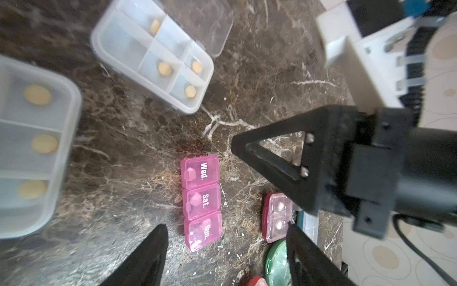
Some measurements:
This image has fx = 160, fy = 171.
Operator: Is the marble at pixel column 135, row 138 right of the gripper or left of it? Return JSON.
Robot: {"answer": "left"}
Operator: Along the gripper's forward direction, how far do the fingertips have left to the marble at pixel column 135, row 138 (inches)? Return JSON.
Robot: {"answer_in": 2.7}
